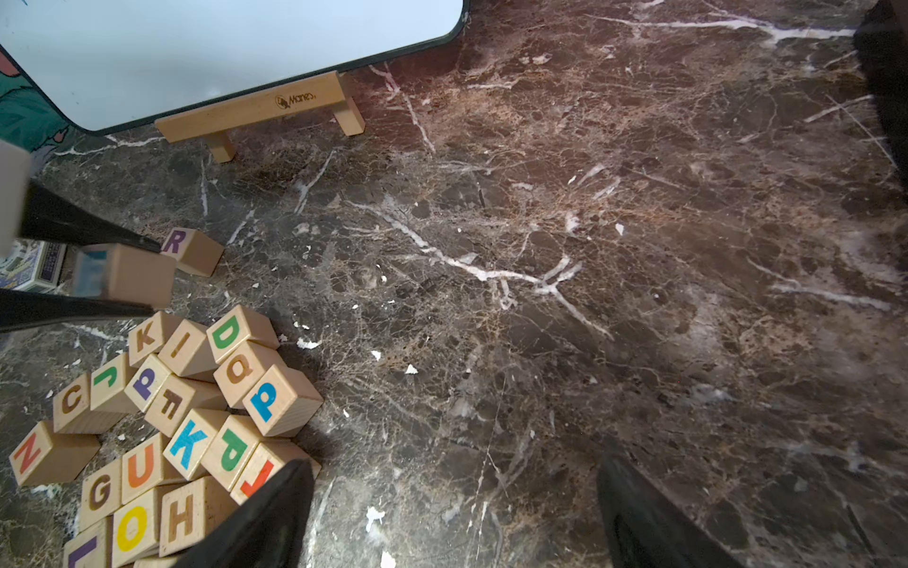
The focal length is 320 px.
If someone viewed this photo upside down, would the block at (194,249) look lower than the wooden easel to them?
no
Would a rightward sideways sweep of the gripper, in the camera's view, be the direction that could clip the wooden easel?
no
